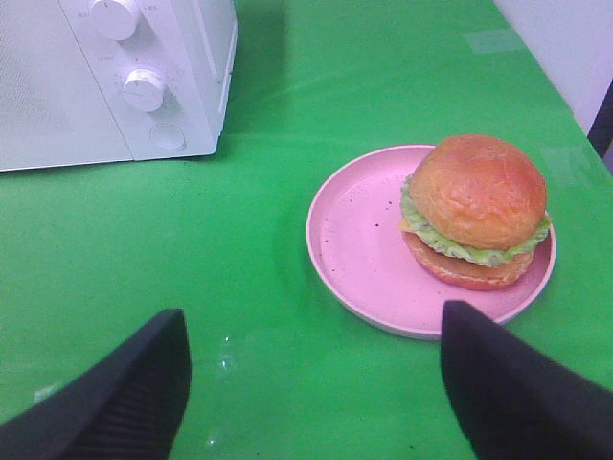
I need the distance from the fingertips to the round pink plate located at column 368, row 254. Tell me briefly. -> The gap is 12.2 inches.
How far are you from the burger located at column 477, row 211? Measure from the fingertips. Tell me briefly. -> It measures 9.7 inches.
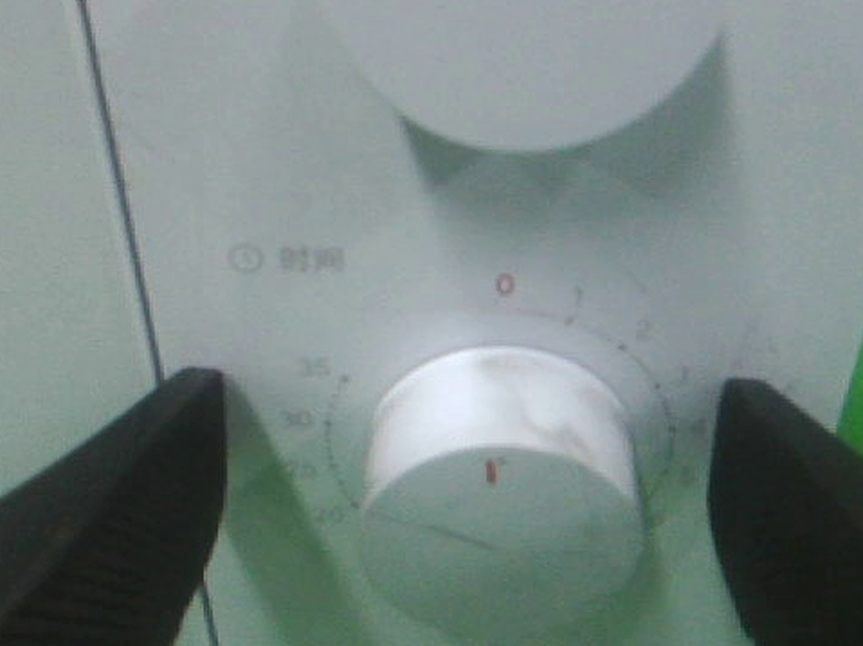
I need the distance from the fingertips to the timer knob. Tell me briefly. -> The gap is 0.5 inches.
